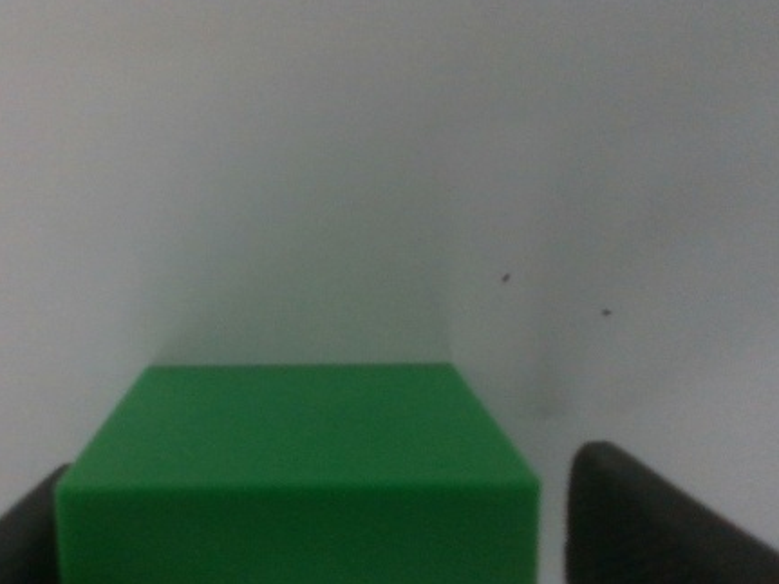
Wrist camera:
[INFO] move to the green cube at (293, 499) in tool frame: left: 8 mm, up: 19 mm and back: 25 mm
